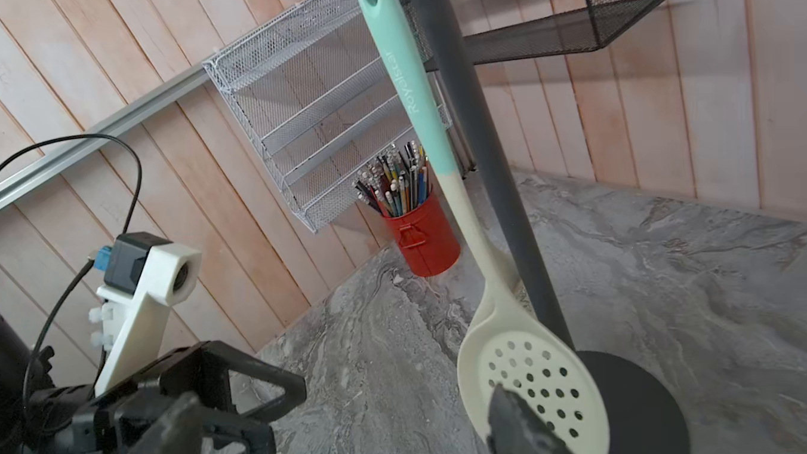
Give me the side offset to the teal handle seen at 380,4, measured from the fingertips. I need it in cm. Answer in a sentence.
The left/right displacement of the teal handle seen at 380,4 relative to the tool tip is 1.3 centimetres right.
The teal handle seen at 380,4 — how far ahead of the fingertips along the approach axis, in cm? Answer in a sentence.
Only counting the approach direction, the teal handle seen at 380,4 is forward of the fingertip plane by 15.4 centimetres.
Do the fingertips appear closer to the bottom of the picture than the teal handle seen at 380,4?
Yes.
